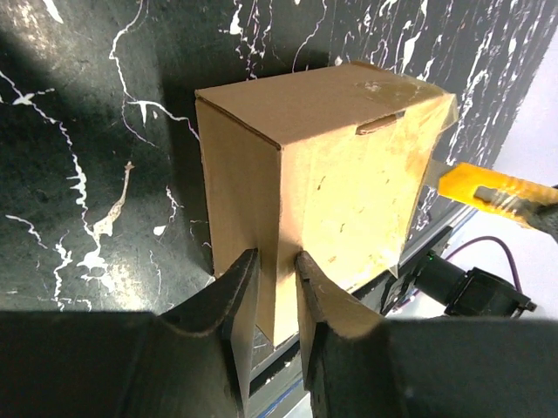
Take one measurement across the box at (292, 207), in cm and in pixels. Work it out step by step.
True size: about 11.8 cm
Edge pixels: (208, 217), (420, 193)
Size in the image = sqrt((420 - 208)^2 + (217 - 193)^2) = 213 px
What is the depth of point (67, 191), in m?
0.125
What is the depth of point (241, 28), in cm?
14.3
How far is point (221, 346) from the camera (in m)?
0.059
